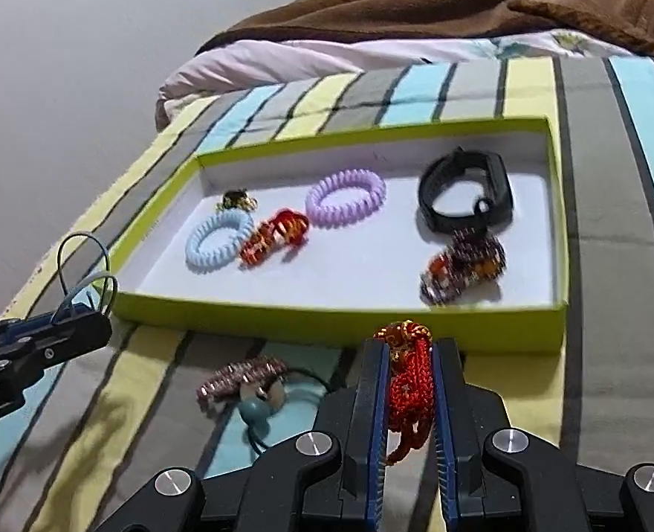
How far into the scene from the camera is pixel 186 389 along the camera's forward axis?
0.235m

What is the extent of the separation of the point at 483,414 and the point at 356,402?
2.6 cm

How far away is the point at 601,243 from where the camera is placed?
207 mm

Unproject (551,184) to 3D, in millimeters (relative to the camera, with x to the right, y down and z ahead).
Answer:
(130, -47, 242)

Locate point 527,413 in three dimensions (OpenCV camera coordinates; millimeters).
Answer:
(78, 60, 164)

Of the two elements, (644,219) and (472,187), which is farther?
(472,187)

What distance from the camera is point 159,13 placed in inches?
52.97

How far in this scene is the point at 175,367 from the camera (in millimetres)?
250

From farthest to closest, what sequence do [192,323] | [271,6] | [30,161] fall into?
[271,6] > [30,161] > [192,323]

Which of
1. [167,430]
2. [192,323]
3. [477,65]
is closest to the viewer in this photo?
[167,430]

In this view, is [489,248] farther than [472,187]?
No

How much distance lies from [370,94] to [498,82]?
12.0 cm

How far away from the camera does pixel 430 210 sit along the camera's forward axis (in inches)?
9.68

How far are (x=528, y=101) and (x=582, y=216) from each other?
0.152 meters

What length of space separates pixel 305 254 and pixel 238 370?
0.088m

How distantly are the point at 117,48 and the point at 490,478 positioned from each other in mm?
1590

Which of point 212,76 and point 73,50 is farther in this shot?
point 73,50

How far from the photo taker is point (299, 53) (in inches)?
27.02

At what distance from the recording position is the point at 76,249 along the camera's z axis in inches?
15.70

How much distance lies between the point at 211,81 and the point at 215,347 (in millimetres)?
659

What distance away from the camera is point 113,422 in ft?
0.772

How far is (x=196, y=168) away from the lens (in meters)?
0.370

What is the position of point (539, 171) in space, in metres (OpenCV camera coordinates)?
(0.132, -0.059, 0.260)
